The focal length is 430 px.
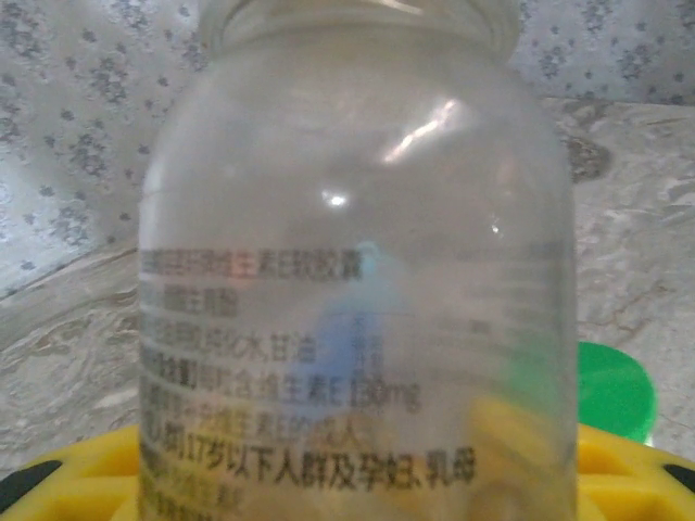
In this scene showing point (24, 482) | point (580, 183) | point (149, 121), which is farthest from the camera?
point (149, 121)

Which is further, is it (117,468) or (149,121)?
(149,121)

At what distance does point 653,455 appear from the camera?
0.064m

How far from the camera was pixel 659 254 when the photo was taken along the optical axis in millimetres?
327

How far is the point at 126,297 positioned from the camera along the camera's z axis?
413mm

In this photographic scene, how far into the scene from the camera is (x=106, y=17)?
461 millimetres

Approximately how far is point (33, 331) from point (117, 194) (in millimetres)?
193

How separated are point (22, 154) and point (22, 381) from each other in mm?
246

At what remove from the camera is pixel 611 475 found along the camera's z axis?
61 millimetres

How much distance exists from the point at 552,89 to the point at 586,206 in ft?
1.232

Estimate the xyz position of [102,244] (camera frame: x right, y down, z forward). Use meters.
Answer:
(-0.305, -0.020, 0.516)

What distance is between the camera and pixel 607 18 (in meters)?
0.594

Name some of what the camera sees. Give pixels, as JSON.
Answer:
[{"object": "open clear bottle", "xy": [357, 270]}]

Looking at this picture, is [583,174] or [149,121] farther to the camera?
[149,121]

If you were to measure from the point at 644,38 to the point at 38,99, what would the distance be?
755 millimetres

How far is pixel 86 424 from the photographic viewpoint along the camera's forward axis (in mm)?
296

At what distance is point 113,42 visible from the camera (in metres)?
0.472

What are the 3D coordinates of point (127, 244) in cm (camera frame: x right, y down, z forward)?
(-26.8, -1.9, 50.4)
